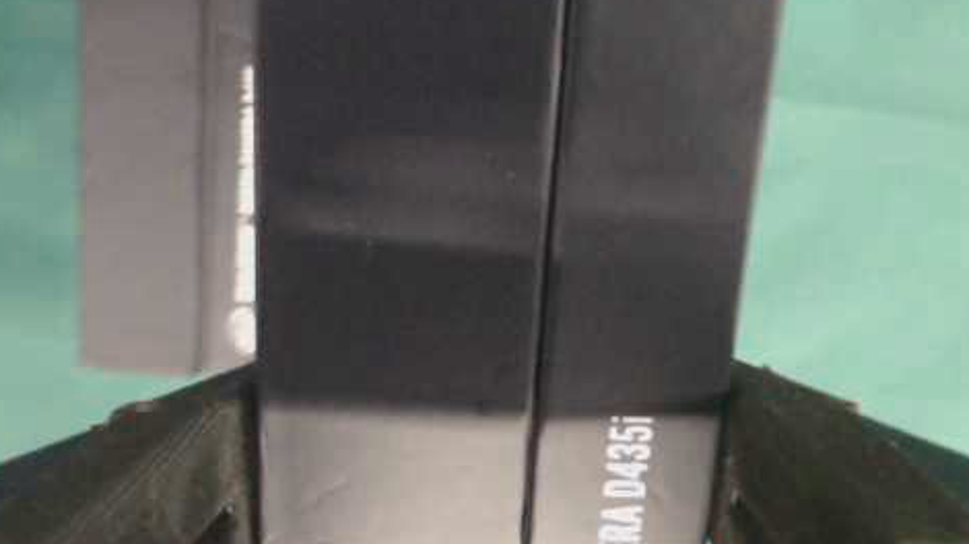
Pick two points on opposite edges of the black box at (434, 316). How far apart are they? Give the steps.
Real size ~ 4.9 cm
Edge pixels: (258, 316), (737, 316)
Size in the image = 737 - 258 = 479 px
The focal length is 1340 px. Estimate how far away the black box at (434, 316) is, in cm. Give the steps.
Distance from the camera = focal length * real size / size in the image = 1340 * 4.9 / 479 = 13.7 cm
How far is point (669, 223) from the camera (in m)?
0.13
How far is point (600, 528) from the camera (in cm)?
14.8
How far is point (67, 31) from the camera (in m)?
0.40
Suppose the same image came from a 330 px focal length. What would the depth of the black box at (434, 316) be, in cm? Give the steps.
Distance from the camera = focal length * real size / size in the image = 330 * 4.9 / 479 = 3.4 cm
